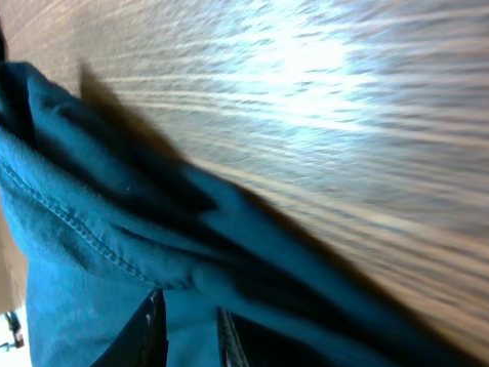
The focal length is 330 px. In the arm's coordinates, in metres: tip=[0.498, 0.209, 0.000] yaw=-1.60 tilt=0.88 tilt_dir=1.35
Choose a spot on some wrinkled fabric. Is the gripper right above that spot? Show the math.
Wrinkled fabric: at (131, 225)
Spot straight below the gripper: (199, 305)
Offset right in the image: about -0.018 m
Offset up in the image: about 0.021 m
Image right, in the arm's axes = (cos(yaw), sin(yaw)) = (cos(-1.60), sin(-1.60)) = (-0.029, -1.000)
Image up, in the arm's axes = (-sin(yaw), cos(yaw)) = (1.000, -0.029)
Move = offset right * image right + offset up * image up = -0.018 * (-0.029, -1.000) + 0.021 * (1.000, -0.029) = (0.022, 0.017) m
Goal = tip + move = (0.498, 0.209) + (0.022, 0.017) = (0.520, 0.226) m
Distance to move = sqrt(0.022^2 + 0.017^2) = 0.028 m
Lined up (within 0.02 m)? 0.028 >= 0.02, so no
